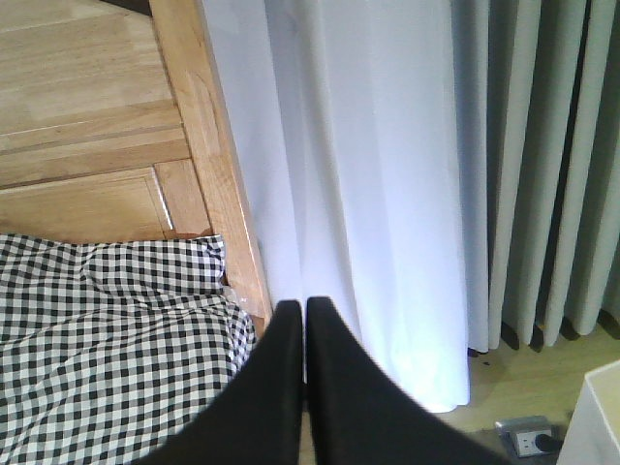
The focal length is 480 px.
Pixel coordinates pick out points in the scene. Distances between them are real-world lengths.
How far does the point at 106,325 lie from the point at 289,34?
0.563m

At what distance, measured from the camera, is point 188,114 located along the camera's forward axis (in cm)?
74.6

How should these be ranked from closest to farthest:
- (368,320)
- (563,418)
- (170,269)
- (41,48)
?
(41,48) < (170,269) < (368,320) < (563,418)

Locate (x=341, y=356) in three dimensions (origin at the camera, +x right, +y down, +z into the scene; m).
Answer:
(0.008, 0.026, 0.088)

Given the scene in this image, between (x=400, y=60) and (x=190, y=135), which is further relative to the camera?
(x=400, y=60)

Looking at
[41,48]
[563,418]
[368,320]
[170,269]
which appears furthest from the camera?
[563,418]

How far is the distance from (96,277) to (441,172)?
2.101ft

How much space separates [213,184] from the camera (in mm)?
802

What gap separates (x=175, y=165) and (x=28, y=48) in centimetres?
26.4

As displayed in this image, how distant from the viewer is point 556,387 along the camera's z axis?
3.900 feet

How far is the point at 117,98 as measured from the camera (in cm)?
74.3

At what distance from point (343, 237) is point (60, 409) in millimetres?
530

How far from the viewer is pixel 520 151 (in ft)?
3.341

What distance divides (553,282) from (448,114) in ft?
1.877

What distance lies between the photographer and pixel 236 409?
7.2 cm

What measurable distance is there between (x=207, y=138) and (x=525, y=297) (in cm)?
90.4

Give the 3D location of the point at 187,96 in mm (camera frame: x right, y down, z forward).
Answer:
(-169, -176, 733)

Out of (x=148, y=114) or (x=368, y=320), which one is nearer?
(x=148, y=114)

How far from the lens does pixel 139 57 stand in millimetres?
717

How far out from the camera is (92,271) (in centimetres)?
81.0

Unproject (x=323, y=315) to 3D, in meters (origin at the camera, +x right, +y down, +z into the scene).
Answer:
(0.005, 0.023, 0.107)

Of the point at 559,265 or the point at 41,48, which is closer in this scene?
the point at 41,48

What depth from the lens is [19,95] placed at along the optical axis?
73.6 centimetres
